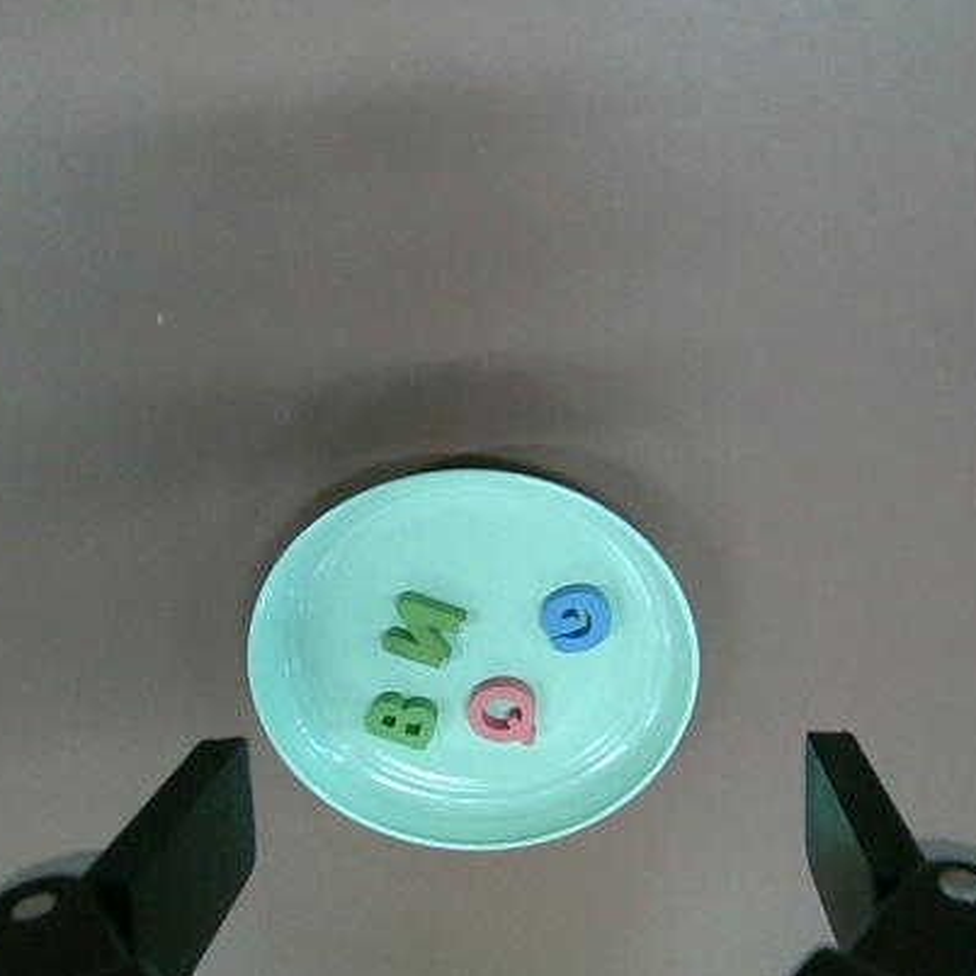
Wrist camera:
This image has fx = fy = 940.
Along the approach direction, how far must the gripper still advance to reach the plate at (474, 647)? -> ~263 millimetres.
Is the plate rightward of where the gripper currently is? -> No.
